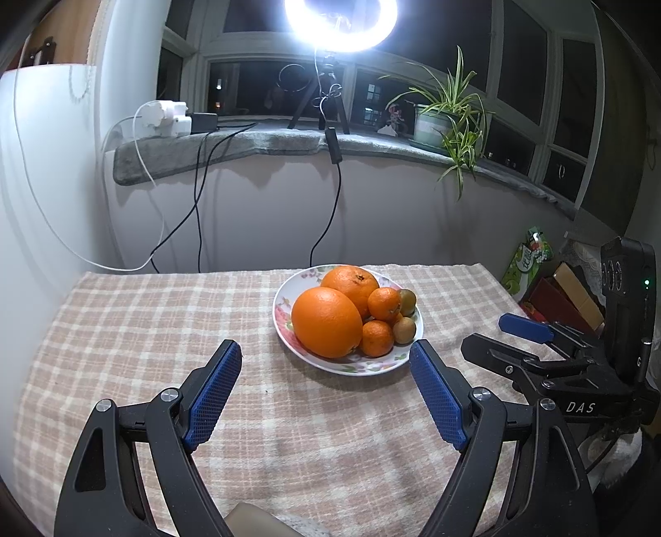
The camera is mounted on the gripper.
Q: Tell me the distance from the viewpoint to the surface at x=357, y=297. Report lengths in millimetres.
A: Approximately 282 mm.
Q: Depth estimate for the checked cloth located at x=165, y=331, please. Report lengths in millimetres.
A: The depth is 264 mm.
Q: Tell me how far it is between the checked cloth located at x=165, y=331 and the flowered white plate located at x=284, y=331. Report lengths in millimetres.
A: I'd say 155 mm.
